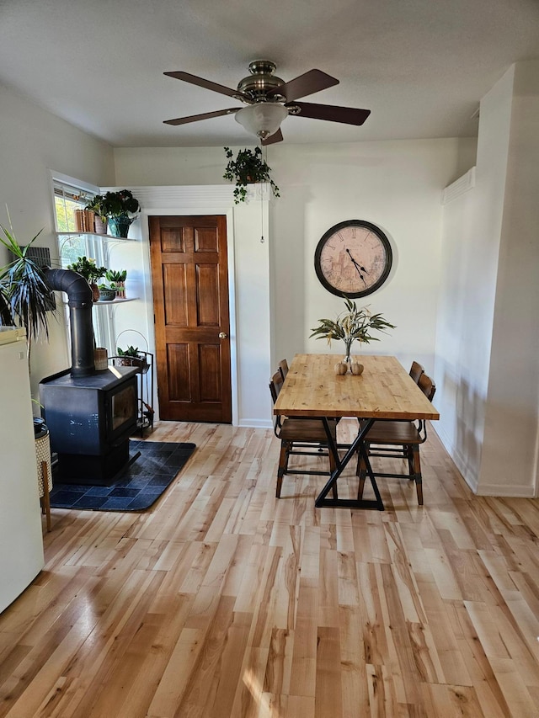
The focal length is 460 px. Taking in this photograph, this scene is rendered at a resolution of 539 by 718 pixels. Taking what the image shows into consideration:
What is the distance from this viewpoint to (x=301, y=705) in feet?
5.32

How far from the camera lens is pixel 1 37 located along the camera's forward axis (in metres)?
2.29

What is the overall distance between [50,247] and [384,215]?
9.75 ft

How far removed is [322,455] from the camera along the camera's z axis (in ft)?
11.8

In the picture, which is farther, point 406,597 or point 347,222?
point 347,222

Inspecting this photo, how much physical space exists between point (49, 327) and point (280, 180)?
99.2 inches

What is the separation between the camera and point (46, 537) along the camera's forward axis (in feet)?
8.74

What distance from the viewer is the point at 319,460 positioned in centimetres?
367

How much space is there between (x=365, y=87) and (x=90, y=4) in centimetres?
172

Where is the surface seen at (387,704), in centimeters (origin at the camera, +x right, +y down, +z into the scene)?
(42, 122, 163)

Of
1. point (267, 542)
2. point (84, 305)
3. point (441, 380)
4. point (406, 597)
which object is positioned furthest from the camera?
point (441, 380)

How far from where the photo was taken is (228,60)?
252cm

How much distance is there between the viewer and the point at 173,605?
2104mm

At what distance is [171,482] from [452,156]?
377 centimetres

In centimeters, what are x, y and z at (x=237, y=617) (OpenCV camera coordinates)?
(-14, 114, 203)

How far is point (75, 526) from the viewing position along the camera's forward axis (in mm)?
2783

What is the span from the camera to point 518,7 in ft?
6.72

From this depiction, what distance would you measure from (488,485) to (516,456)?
0.86 ft

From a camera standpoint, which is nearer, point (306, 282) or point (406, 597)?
point (406, 597)

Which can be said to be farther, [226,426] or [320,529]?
[226,426]

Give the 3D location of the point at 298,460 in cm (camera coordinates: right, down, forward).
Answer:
(23, 81, 368)

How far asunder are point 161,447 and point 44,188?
2.20 m

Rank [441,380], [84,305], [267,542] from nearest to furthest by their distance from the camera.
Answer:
[267,542], [84,305], [441,380]
